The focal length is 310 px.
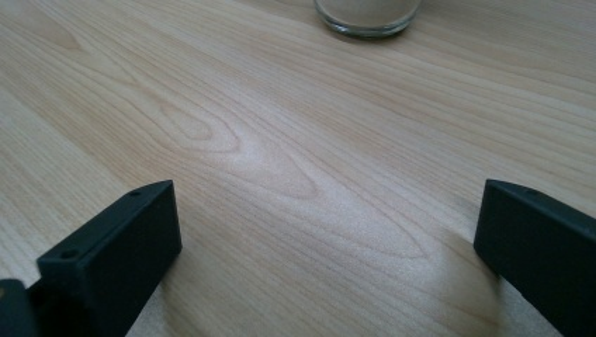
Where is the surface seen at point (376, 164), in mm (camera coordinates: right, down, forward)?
(27, -1, 107)

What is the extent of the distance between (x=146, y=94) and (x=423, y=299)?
0.423 feet

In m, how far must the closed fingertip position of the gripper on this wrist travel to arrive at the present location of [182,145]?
0.054

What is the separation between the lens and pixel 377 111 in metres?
0.122

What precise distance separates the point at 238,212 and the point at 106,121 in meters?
0.070

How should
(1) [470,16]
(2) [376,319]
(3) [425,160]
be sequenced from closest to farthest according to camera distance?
(2) [376,319] → (3) [425,160] → (1) [470,16]

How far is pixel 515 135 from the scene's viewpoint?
115mm

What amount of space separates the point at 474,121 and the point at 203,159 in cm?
10.5

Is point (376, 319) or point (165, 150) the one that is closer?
point (376, 319)

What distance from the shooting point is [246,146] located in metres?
0.113

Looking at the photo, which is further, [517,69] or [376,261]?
[517,69]

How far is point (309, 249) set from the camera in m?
0.090

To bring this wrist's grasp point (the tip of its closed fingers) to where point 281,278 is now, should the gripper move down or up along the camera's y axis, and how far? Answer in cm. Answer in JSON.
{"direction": "down", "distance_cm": 2.4}

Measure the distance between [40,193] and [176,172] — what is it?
0.146ft

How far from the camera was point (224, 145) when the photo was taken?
0.113 m

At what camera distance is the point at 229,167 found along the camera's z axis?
10.8 centimetres

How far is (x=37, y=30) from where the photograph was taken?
16.0cm

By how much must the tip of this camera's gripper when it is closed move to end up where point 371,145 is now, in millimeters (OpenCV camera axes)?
(18, -15, 0)

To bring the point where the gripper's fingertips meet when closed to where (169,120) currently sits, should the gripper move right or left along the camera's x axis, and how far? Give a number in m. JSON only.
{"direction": "left", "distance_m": 0.060}

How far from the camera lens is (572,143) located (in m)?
0.112

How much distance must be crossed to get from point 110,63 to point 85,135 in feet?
0.161

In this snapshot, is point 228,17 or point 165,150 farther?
point 228,17

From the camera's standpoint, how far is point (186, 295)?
8.2 cm

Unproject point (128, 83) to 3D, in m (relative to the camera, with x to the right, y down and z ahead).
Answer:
(-0.075, -0.038, 0.135)

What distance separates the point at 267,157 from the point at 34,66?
0.123 metres

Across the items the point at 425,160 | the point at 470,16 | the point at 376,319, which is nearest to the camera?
the point at 376,319

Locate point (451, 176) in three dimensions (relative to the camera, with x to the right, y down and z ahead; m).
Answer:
(0.053, 0.003, 0.104)
